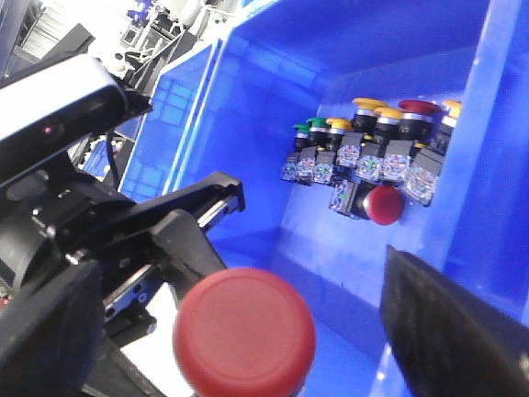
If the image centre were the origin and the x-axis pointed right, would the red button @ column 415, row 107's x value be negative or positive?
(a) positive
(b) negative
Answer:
(a)
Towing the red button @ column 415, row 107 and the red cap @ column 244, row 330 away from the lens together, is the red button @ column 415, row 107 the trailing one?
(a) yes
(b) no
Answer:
(b)
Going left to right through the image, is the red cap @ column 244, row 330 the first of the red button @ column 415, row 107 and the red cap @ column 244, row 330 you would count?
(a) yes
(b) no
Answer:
(a)
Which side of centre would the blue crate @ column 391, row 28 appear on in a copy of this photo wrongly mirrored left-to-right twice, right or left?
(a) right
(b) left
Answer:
(a)
